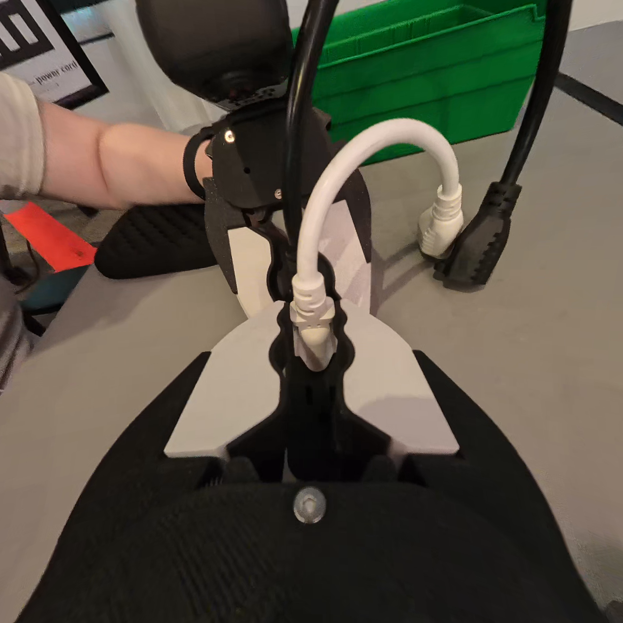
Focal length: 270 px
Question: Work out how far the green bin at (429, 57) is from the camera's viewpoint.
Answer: About 24.3 centimeters.

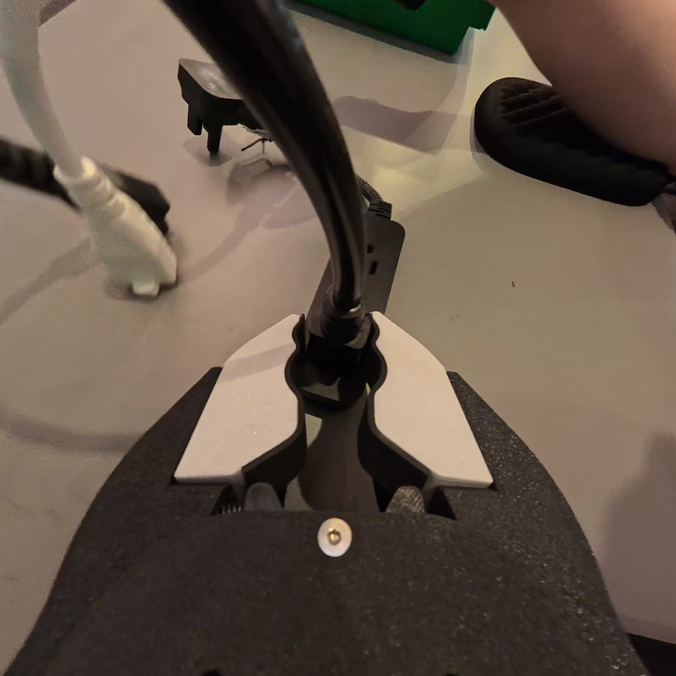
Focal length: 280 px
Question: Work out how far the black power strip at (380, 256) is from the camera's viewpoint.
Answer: About 16.3 centimeters.

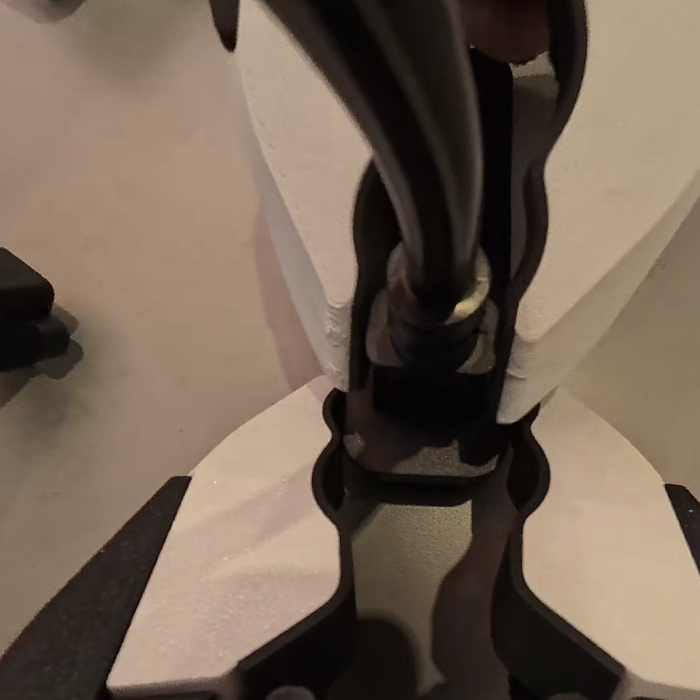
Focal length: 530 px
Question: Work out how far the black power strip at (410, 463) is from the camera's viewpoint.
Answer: About 11.0 centimeters.

